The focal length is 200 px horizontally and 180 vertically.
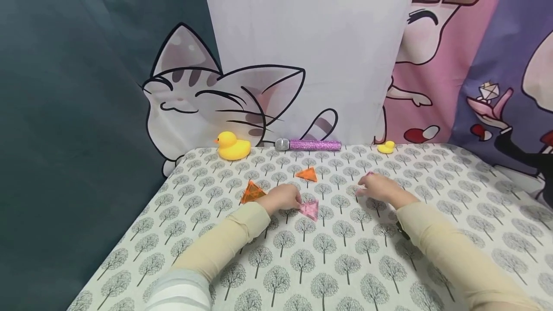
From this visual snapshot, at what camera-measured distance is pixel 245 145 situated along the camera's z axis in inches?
28.91

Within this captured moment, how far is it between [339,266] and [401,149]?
0.53 m

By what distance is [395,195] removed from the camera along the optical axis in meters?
0.41

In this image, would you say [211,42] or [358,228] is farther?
[211,42]

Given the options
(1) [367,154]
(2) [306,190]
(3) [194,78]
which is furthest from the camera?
(1) [367,154]

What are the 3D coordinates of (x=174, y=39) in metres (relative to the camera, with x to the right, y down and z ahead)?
(-0.294, -0.367, 0.574)

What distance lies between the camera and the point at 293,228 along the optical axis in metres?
0.47

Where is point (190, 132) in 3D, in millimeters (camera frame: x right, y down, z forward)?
(-327, -97, 757)

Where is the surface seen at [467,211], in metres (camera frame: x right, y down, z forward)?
(0.459, 0.150, 0.486)

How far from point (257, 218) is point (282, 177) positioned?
10.53 inches

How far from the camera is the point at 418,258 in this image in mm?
397

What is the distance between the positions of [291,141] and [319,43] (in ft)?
1.12

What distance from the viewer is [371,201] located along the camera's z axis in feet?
1.73

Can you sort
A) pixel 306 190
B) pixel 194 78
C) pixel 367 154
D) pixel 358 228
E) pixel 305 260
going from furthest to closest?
pixel 367 154, pixel 194 78, pixel 306 190, pixel 358 228, pixel 305 260

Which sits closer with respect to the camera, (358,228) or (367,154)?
(358,228)

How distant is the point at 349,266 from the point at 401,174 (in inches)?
14.40

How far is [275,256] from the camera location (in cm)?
41.5

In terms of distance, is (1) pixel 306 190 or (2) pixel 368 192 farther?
(1) pixel 306 190

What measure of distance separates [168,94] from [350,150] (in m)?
0.66

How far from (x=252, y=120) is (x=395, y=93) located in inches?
18.87

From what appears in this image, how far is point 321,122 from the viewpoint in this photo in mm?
720

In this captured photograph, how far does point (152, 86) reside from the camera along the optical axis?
619 millimetres

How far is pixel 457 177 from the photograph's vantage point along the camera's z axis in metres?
0.59
